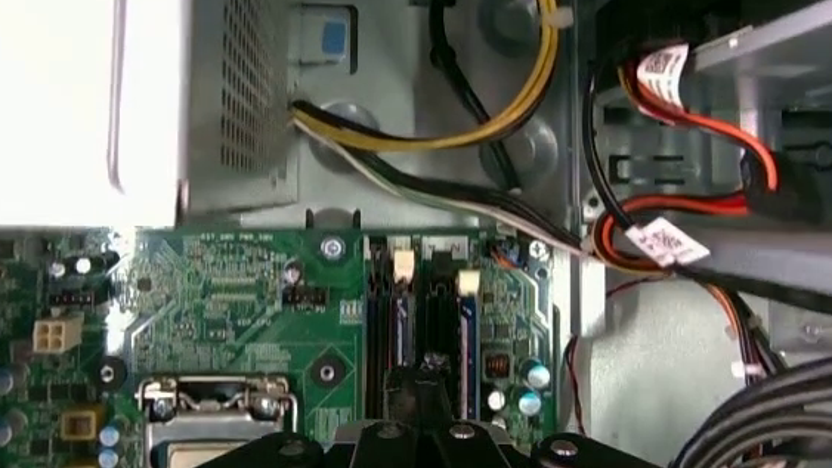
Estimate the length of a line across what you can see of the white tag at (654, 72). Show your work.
Physical size ≈ 1.1 cm
Opposite edges: (637, 70), (679, 75)
Size in the image = √((679 − 637)² + (75 − 70)²) = 42 px
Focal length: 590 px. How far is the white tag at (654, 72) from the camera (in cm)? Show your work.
Depth = focal length × physical size / size in the image = 590 × 1.1 / 42 = 15.5 cm
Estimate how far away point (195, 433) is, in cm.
19.4
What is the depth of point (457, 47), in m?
0.224
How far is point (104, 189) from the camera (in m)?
0.065
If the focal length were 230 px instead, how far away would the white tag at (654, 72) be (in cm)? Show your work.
Depth = focal length × physical size / size in the image = 230 × 1.1 / 42 = 6.0 cm
